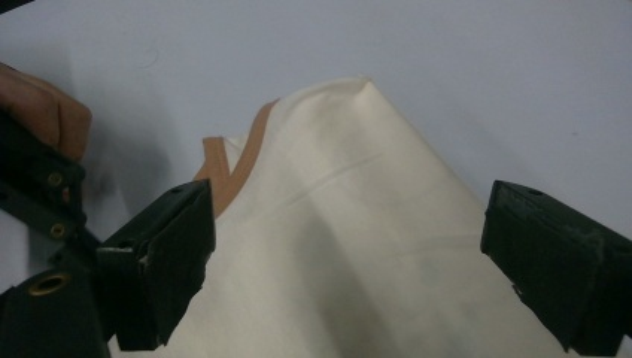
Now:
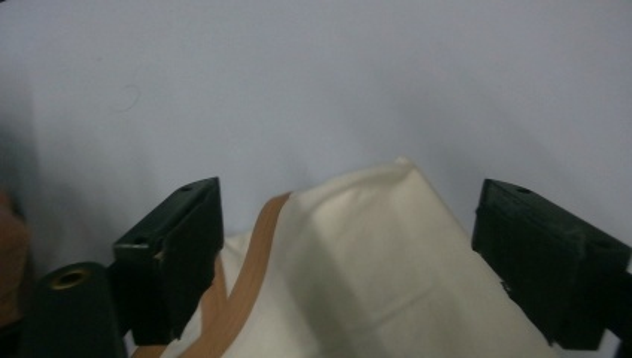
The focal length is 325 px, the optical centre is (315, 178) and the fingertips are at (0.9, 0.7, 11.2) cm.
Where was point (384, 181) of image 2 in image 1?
[346, 89]
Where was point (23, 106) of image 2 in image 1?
[63, 68]
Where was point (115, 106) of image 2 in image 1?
[139, 64]
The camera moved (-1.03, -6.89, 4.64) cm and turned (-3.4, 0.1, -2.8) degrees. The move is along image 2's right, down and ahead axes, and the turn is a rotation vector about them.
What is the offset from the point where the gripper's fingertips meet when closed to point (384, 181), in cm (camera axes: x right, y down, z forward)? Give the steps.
Same point in image 1: (346, 89)
Lens distortion: small
Corrected for the turn = (346, 89) rotated by (3.4, -0.1, 2.8) degrees = (351, 70)
Parallax in y = 70 - 181 = -111 px
Pixels from centre = 70 - 178 = -108 px
Depth = (focal length * move down - pixels from centre * move ahead) / parallax = (325 * (-6.89) - (-108) * 4.64) / (-111) = (-2239.25 - (-501.12)) / (-111) = -1738.13 / (-111) = 15.7 cm
Right of the camera = (x - centre x) * depth / focal length = (384 - 315) * 15.7 / 325 = 3.3 cm
Down from the camera = (y - centre y) * depth / focal length = (181 - 178) * 15.7 / 325 = 0.1 cm
Offset = (right, down, depth) - fingertips = (3.3, 0.1, 15.7) - (0.9, 0.7, 11.2) = (2.4, -0.6, 4.5) cm
Between the fingers? no
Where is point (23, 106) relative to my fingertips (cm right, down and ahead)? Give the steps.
Same point in image 1: (63, 68)
Lens distortion: small
Corrected for the turn = (63, 68) rotated by (3.4, -0.1, 2.8) degrees = (62, 33)
Parallax in y = 33 - 106 = -73 px
Pixels from centre = 33 - 178 = -145 px
Depth = (focal length * move down - pixels from centre * move ahead) / parallax = (325 * (-6.89) - (-145) * 4.64) / (-73) = (-2239.25 - (-672.8)) / (-73) = -1566.45 / (-73) = 21.5 cm
Right of the camera ~ -19.5 cm
Down from the camera ~ -4.8 cm
Offset = (right, down, depth) - fingertips = (-19.5, -4.8, 21.5) - (0.9, 0.7, 11.2) = (-20.4, -5.5, 10.3) cm
Between the fingers? no
